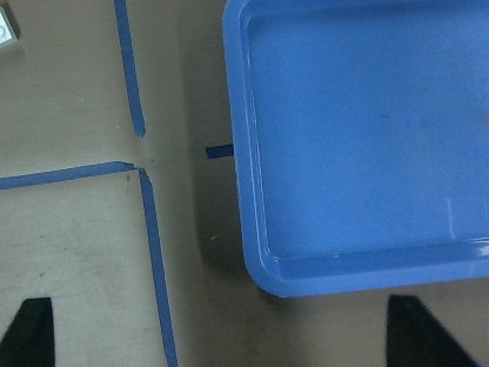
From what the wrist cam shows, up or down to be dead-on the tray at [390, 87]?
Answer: up
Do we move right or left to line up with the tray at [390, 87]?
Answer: right
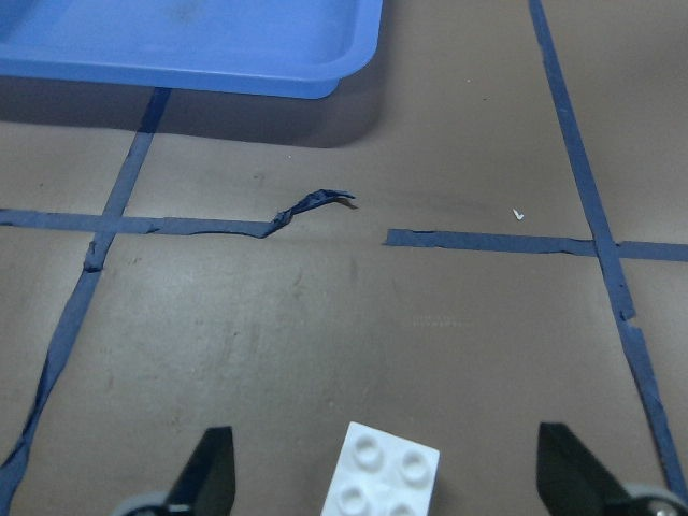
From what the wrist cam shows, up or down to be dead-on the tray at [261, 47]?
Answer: up
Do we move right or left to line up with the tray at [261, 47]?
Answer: left
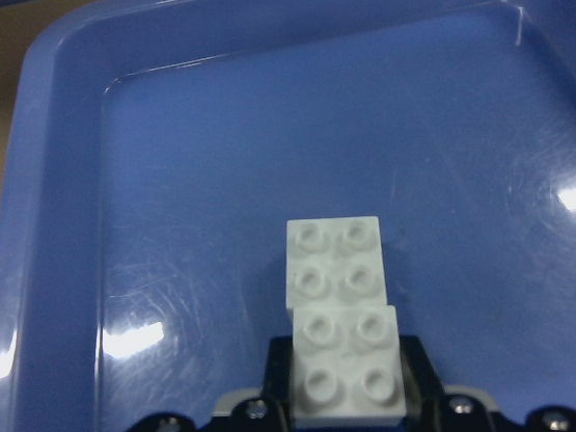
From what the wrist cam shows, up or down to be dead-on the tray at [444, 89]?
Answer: up
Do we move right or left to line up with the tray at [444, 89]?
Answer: right
